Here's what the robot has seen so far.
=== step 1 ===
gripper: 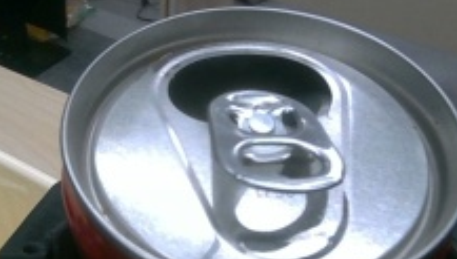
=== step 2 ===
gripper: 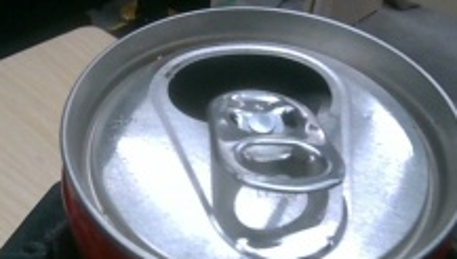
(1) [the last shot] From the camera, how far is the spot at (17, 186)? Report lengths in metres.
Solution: 0.42 meters
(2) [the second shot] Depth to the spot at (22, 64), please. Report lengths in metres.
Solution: 0.57 meters
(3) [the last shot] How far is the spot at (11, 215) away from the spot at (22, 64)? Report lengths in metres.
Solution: 0.25 meters
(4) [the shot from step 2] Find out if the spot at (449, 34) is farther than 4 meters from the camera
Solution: no
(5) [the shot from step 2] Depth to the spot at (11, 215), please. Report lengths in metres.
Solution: 0.40 meters
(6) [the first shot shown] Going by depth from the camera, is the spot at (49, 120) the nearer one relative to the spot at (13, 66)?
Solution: yes
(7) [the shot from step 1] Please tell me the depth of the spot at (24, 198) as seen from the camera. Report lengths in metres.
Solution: 0.26 meters
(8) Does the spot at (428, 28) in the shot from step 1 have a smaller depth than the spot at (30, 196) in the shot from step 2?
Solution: no
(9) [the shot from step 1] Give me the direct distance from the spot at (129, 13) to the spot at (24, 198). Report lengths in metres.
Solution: 1.93 meters
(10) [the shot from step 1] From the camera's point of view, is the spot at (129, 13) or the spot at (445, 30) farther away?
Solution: the spot at (129, 13)
